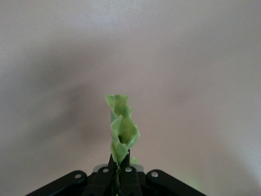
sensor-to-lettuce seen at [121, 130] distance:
5.6 in.
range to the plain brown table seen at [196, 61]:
12.5 in.
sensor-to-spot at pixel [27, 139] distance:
12.1 in.
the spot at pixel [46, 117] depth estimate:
11.7 in.
